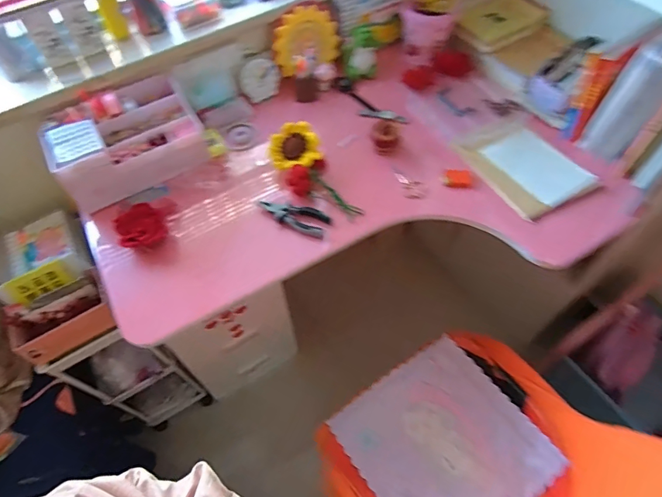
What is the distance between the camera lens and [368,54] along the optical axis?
3.425ft

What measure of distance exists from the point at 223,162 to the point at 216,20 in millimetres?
324

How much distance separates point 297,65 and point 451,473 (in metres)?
0.94

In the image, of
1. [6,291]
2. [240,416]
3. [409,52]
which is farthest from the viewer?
[240,416]

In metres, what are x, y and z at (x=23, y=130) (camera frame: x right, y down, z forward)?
(-0.645, -0.246, 0.870)

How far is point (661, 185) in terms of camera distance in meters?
0.82

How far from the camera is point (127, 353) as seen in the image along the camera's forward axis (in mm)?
1069

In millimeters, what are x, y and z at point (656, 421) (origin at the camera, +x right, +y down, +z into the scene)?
(912, 485, 1236)

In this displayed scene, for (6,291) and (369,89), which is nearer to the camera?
(6,291)

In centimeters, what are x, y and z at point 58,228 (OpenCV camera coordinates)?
(-62.0, -4.5, 94.5)

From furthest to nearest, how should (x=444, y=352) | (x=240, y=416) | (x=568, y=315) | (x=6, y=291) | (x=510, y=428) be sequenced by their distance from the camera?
(x=240, y=416), (x=568, y=315), (x=444, y=352), (x=510, y=428), (x=6, y=291)

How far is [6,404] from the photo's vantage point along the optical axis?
3.020ft

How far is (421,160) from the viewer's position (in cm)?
110.5

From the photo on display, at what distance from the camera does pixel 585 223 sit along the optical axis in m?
0.94

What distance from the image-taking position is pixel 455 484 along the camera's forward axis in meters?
0.85

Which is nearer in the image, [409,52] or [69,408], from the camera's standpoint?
[69,408]

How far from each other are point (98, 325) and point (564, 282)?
3.769 feet

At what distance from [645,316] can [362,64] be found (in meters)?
0.96

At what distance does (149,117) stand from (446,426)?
927 mm

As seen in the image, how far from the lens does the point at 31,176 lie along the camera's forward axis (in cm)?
94.5

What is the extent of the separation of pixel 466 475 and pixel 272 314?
0.57 meters

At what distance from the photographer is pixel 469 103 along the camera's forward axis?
1.02m

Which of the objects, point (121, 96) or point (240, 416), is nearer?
point (121, 96)
